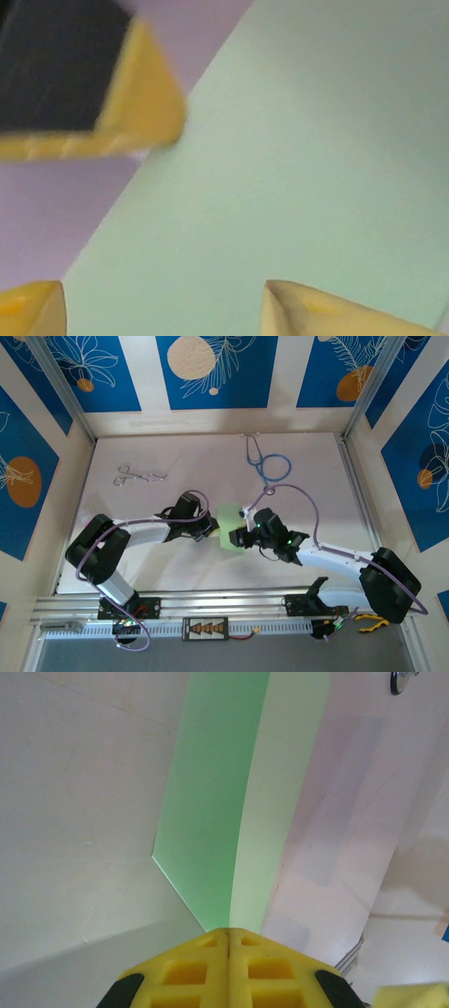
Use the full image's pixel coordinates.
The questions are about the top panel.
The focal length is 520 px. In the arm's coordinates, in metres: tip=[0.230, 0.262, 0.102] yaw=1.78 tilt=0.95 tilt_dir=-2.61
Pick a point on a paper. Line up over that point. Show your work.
Paper: pixel (356, 110)
Going straight down, the gripper lands at: (272, 326)
Gap right in the image ≈ 0.037 m
Gap up in the image ≈ 0.071 m
Image right, in the arm's axes = (cos(yaw), sin(yaw)) = (cos(1.78), sin(1.78)) = (-0.208, 0.978)
Image up, in the arm's axes = (-sin(yaw), cos(yaw)) = (-0.978, -0.208)
Move = gap right · image right + gap up · image up = 0.037 · (-0.208, 0.978) + 0.071 · (-0.978, -0.208) = (-0.077, 0.021) m
New position = tip + move = (0.230, 0.262) + (-0.077, 0.021) = (0.153, 0.283) m
Distance to move = √((-0.077)² + 0.021²) = 0.080 m
Already lined up (within 0.02 m)? 0.080 ≥ 0.02, so no
